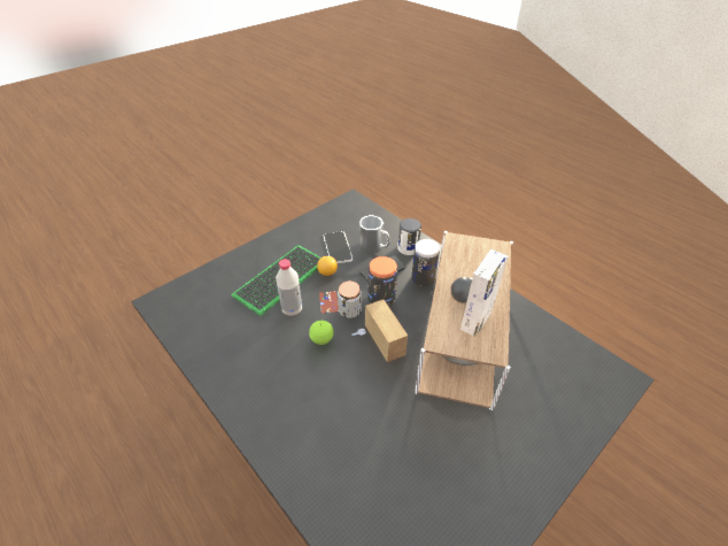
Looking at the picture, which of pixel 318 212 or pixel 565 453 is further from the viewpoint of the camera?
pixel 318 212

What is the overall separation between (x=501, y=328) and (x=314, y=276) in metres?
0.646

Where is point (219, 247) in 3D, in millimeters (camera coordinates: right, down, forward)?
(-798, -140, 2510)

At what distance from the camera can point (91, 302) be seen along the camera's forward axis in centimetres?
221.5

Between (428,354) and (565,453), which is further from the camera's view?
(428,354)

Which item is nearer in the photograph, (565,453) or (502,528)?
(502,528)

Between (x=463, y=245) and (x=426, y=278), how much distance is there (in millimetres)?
174

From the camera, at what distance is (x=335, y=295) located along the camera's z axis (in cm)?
143.2

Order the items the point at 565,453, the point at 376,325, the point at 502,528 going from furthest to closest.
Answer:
the point at 376,325
the point at 565,453
the point at 502,528

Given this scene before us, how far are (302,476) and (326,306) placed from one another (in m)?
0.515

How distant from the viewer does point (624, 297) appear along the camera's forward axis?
2.249 m

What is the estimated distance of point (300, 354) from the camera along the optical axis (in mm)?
1272

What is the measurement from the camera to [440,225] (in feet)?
8.703

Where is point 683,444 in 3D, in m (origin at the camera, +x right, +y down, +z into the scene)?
(1.204, 0.644, 1.709)

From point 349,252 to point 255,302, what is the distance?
373 millimetres

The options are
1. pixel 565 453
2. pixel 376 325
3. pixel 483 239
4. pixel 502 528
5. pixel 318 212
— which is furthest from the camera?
pixel 318 212

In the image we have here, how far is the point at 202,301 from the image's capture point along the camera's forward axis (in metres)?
1.414

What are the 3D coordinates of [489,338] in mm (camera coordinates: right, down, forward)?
(299, 156, 1082)

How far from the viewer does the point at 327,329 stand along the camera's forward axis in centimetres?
126.4

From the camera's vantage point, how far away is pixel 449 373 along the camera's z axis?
4.006ft

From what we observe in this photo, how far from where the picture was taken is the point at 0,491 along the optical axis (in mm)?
1583

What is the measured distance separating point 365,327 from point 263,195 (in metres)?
1.774

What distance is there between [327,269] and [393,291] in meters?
0.235
